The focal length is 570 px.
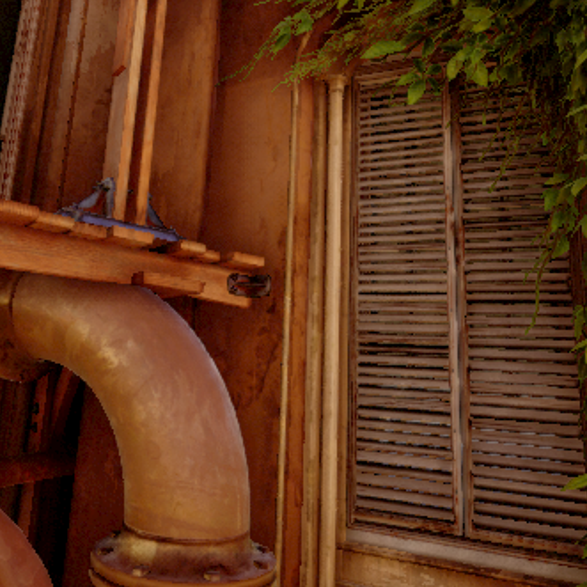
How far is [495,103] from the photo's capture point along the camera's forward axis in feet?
11.3

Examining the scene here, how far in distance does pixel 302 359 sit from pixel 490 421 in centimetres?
97

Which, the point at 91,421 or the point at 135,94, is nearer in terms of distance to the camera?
the point at 135,94

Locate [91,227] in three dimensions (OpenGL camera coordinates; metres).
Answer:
(-0.89, 0.29, -2.38)

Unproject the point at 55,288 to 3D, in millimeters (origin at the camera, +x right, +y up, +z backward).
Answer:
(-1101, 28, -2493)

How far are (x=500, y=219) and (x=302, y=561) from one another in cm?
212

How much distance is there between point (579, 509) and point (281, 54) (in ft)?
9.39

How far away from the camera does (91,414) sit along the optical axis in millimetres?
3165

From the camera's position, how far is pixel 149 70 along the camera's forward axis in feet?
8.94

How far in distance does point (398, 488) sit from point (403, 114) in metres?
2.21

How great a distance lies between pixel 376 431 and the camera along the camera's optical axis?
3219mm

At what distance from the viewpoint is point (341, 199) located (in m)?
3.43

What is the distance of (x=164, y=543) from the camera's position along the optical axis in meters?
2.13

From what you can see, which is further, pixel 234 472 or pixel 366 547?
pixel 366 547

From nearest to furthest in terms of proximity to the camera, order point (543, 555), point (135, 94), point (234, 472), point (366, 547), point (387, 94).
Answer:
point (234, 472), point (135, 94), point (543, 555), point (366, 547), point (387, 94)

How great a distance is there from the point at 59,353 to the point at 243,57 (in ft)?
7.17

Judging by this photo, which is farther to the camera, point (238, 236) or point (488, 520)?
point (238, 236)

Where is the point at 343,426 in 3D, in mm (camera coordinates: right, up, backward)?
(243, -707, -3230)

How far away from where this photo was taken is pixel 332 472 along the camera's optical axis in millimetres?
3102

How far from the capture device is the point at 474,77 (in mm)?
3091

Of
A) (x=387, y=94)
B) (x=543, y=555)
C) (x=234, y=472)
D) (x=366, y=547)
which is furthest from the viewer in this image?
(x=387, y=94)

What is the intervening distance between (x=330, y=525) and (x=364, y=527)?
0.62ft

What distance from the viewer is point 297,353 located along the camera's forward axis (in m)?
3.13
